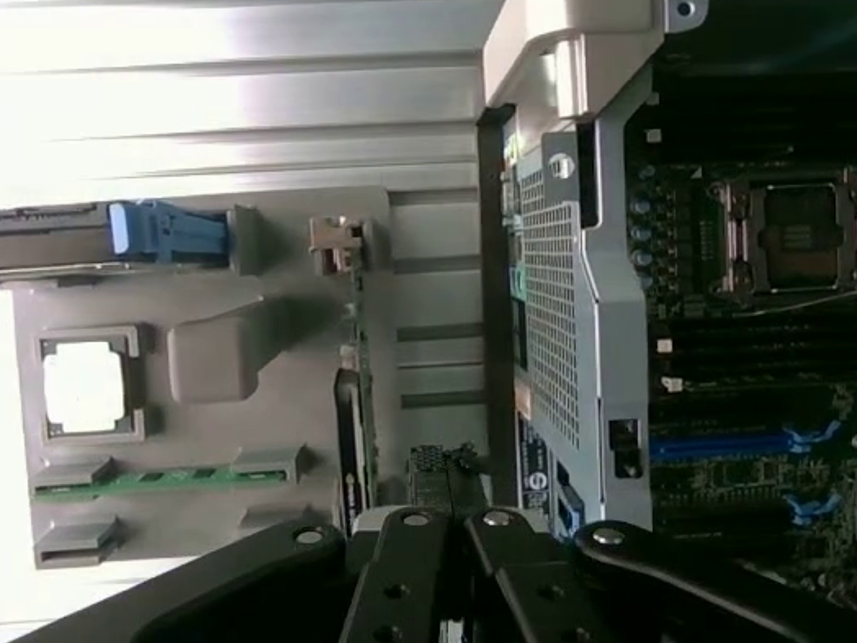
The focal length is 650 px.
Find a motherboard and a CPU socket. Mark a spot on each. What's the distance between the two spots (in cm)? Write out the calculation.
Motherboard: pixel (785, 193), depth ≈ 36.2 cm
CPU socket: pixel (797, 238), depth ≈ 36.2 cm
Gap in the image plane ≈ 2.6 cm
Depth gap = 36.2 - 36.2 = 0.0 cm
Distance = √(gap in the image plane² + depth gap²) = √(2.6² + 0.0²) = 2.6 cm
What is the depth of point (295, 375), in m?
0.37
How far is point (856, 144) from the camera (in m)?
0.36
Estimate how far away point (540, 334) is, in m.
0.30
